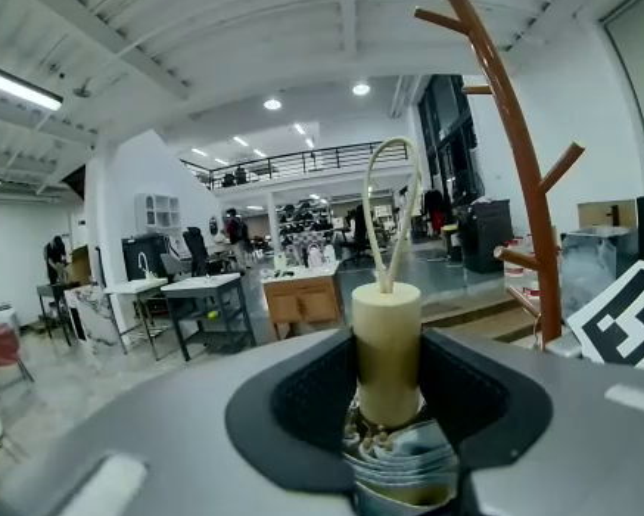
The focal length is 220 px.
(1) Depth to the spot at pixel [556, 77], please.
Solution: From the lens, the spot at pixel [556, 77] is about 84.7cm away.
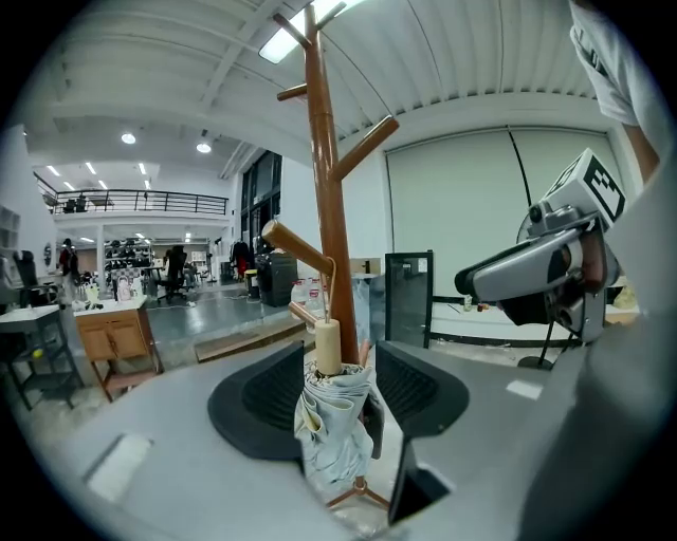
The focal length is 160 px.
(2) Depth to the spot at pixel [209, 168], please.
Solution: From the lens, the spot at pixel [209, 168] is about 456.4cm away.
